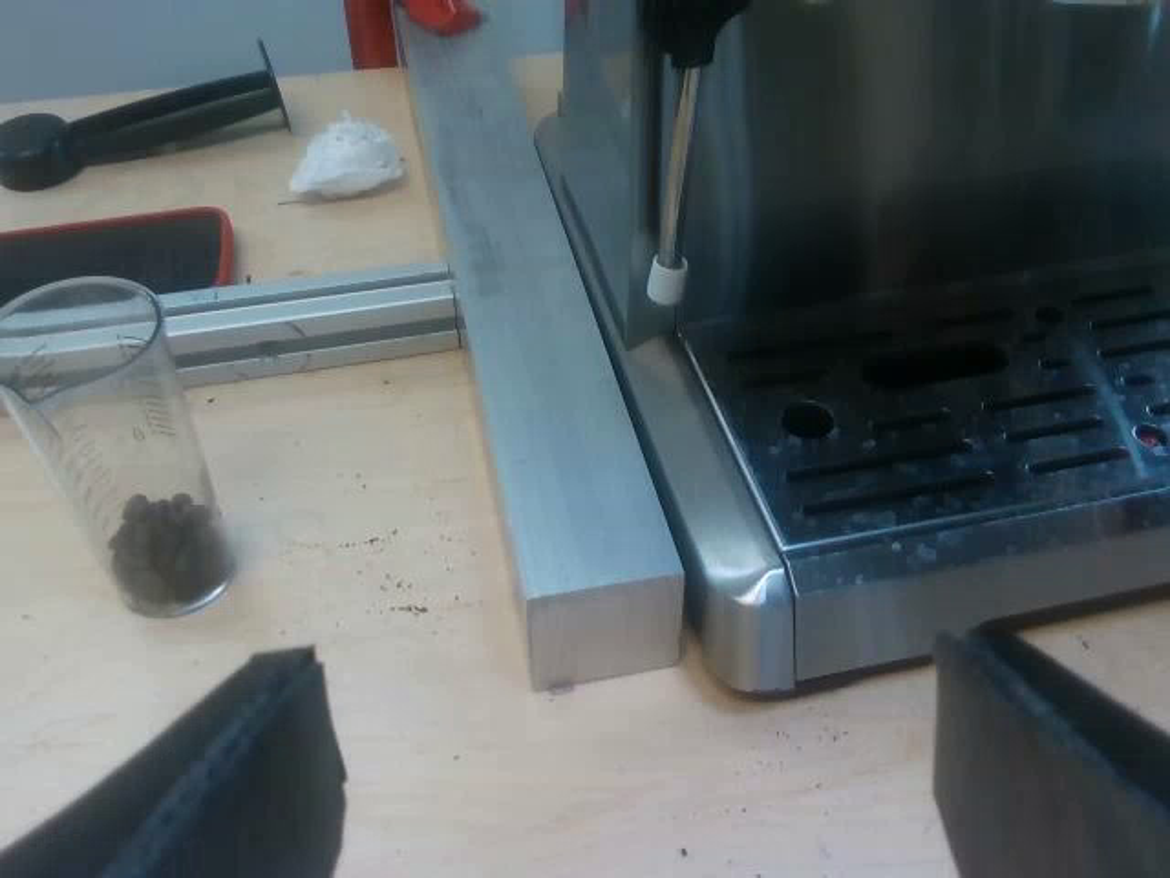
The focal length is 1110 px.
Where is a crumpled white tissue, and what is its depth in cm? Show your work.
Position in the image: (346, 160)
Endpoints: (300, 157), (403, 157)
Size in the image = 403 - 300 = 103 px
Actual size: about 5.1 cm
Distance from the camera = focal length * actual size / size in the image = 1110 * 5.1 / 103 = 55.0 cm
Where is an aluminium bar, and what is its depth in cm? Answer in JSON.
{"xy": [540, 403], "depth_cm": 39.6}
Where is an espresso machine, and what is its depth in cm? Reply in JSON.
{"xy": [878, 277], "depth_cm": 42.3}
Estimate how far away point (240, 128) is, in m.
0.622
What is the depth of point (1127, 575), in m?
0.369
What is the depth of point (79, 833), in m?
0.083
